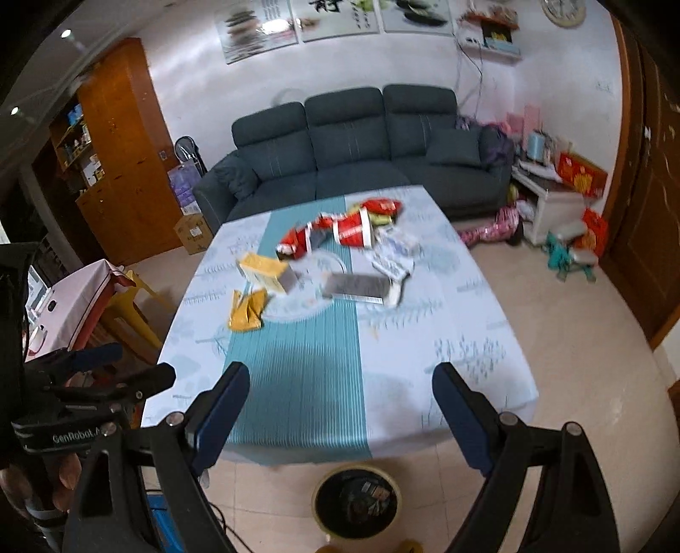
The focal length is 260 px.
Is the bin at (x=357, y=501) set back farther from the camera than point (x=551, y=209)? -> no
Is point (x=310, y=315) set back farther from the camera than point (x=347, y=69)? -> no
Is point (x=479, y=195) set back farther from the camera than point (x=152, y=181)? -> no
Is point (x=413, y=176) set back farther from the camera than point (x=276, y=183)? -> no
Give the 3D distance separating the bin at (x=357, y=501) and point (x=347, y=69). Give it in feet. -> 8
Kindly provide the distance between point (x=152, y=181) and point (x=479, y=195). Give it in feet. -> 8
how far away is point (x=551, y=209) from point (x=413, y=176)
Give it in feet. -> 3
